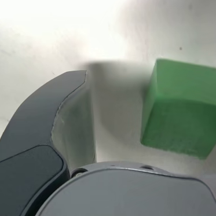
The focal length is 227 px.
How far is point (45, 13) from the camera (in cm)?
14.5
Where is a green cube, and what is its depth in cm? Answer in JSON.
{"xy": [187, 106], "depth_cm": 11.2}
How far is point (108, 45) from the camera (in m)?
0.15
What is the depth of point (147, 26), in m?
0.13
